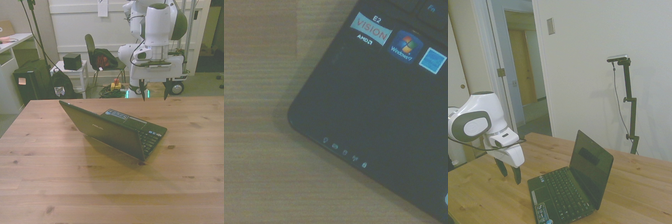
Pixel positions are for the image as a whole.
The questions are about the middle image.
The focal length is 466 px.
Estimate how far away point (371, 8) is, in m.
0.24
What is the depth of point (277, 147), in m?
0.24
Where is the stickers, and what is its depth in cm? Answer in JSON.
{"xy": [395, 40], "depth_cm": 23.7}
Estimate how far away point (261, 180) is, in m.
0.24
